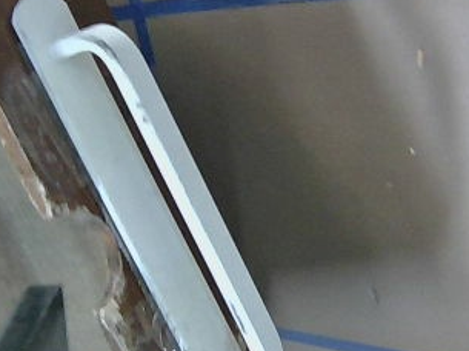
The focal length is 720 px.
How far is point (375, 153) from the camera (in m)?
0.400
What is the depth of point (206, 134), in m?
0.460
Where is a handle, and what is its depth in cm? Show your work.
Location: (60, 50)
Opposite edges: (115, 224), (201, 180)
Size in pixels = √((201 − 115)² + (224 − 180)²) = 97 px
Actual size ≈ 3.8 cm
Depth = focal length × actual size / size in pixels = 720 × 3.8 / 97 = 28.2 cm
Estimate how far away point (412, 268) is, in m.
0.417
